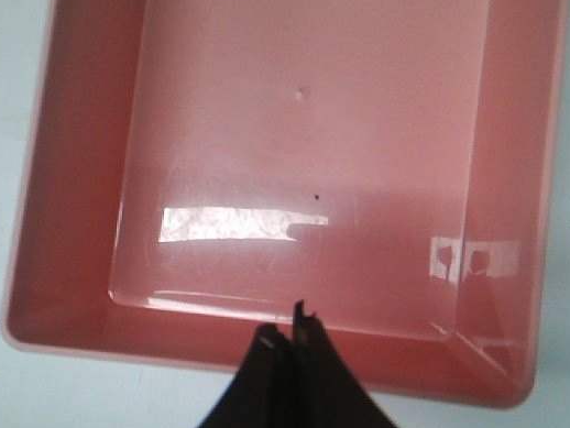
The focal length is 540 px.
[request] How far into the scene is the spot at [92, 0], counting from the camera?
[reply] 11 inches.
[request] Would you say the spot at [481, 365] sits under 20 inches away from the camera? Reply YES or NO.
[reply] YES.
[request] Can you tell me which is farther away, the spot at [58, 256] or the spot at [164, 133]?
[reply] The spot at [164, 133].
